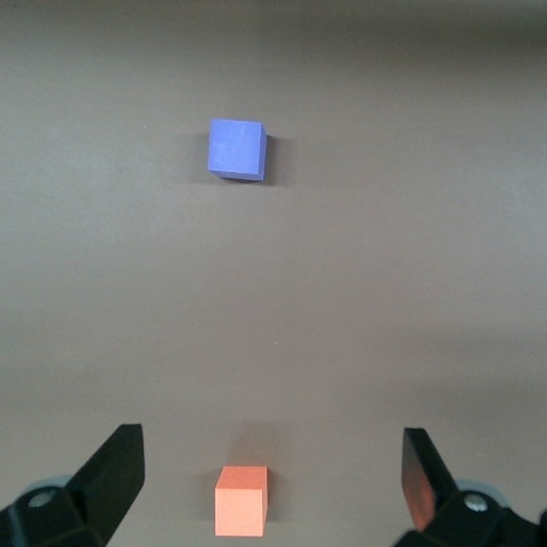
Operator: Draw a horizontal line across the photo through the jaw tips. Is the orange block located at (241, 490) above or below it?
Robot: below
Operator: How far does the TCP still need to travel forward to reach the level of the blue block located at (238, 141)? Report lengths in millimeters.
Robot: 372 millimeters
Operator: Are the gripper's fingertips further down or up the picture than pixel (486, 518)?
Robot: up
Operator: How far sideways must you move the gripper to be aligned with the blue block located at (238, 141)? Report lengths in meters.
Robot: left: 0.064 meters
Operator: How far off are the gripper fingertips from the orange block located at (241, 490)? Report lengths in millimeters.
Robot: 449 millimeters
